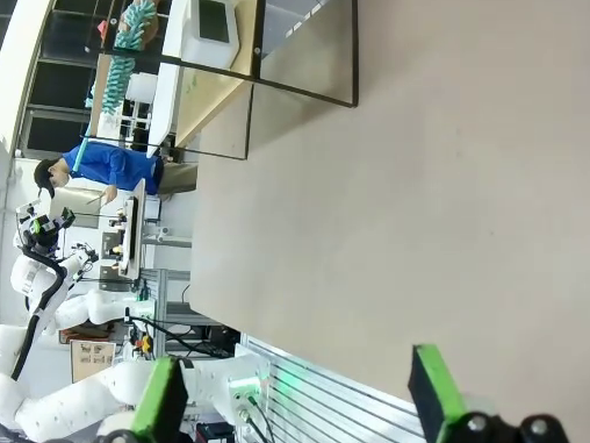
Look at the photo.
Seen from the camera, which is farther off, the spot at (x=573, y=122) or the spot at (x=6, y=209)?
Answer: The spot at (x=6, y=209).
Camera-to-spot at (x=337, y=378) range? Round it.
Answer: 77 centimetres.
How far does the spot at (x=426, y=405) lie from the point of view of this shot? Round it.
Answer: 11 centimetres.
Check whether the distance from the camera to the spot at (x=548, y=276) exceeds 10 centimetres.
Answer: Yes.
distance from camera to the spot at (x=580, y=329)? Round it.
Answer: 27 centimetres.
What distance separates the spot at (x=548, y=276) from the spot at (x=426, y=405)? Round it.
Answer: 25 centimetres.
